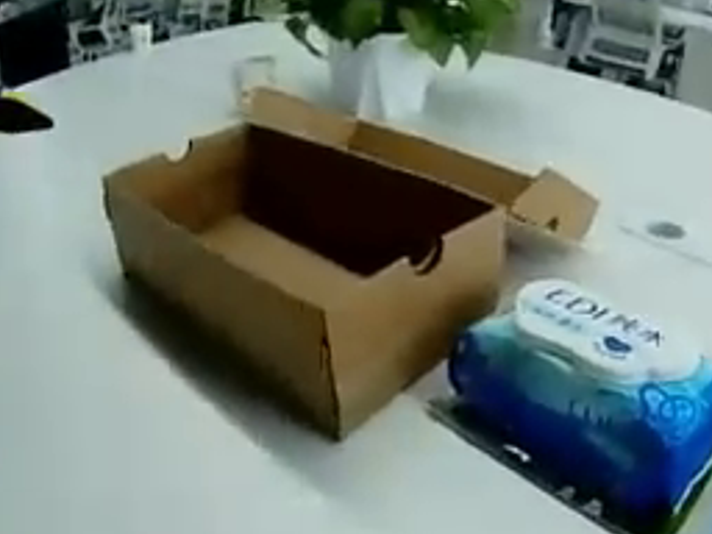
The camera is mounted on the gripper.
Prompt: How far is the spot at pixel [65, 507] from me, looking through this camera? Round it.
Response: 0.29 m

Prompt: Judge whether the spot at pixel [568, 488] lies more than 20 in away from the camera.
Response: no

